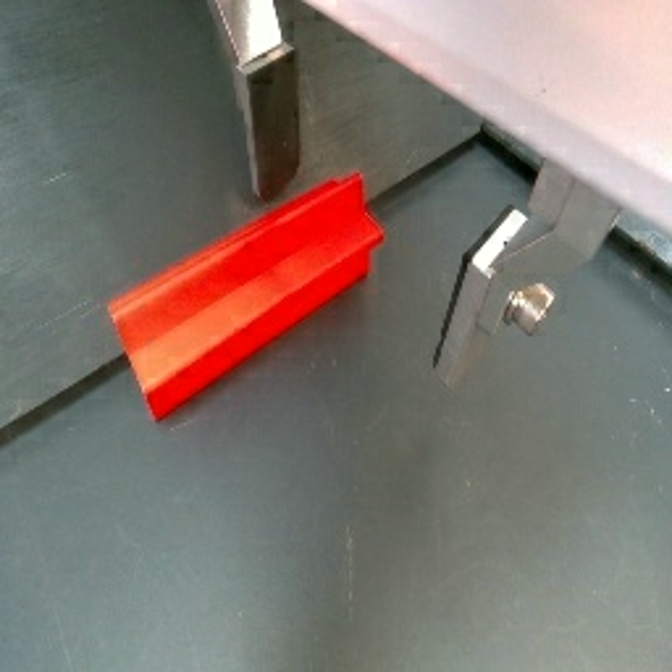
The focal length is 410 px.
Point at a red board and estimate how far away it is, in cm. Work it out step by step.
Location: (187, 326)
Edge pixels: (131, 362), (374, 221)
Size in the image = √((374 − 131)² + (362 − 221)²) = 281 px
Real size ≈ 10.1 cm
Distance from the camera = focal length × real size ÷ size in the image = 410 × 10.1 ÷ 281 = 14.7 cm
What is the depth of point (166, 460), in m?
0.14
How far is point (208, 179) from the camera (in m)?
0.16
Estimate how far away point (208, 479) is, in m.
0.14
